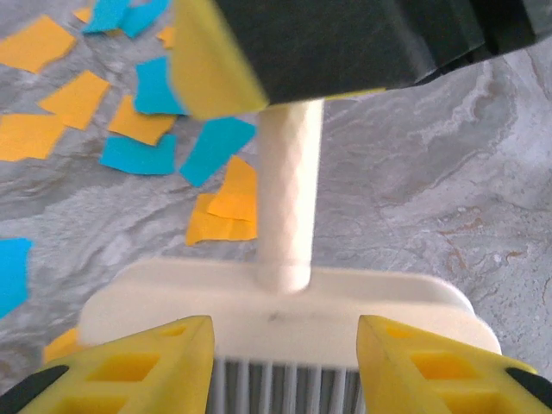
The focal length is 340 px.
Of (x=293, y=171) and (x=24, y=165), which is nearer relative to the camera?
(x=293, y=171)

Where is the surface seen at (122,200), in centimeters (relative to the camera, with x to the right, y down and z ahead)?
(-11.8, -0.5, 25.1)

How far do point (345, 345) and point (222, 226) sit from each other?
0.470 feet

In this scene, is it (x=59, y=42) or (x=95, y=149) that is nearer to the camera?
(x=95, y=149)

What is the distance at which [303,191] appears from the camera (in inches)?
4.22

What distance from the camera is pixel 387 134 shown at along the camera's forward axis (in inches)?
10.92

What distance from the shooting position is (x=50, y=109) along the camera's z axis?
286 millimetres

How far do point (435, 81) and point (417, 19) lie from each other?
26.8 centimetres

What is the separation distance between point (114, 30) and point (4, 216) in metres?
0.198

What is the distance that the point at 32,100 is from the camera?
29.0 cm

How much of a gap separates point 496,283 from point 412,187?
0.086m

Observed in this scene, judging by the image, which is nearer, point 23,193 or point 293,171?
point 293,171

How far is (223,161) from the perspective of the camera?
0.265 metres

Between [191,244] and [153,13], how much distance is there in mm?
248

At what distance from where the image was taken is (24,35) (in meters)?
0.321

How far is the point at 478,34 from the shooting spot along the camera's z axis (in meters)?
0.068

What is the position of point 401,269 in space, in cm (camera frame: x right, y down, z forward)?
(8.3, 4.3, 23.2)

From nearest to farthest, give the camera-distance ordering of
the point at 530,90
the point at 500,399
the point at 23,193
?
the point at 500,399 < the point at 23,193 < the point at 530,90

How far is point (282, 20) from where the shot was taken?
6.9 centimetres

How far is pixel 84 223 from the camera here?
24.4cm

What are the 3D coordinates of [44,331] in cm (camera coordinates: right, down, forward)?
(-15.1, 7.9, 21.4)

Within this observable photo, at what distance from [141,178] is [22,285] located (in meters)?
0.106

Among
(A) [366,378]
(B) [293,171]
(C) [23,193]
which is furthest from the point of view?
(C) [23,193]
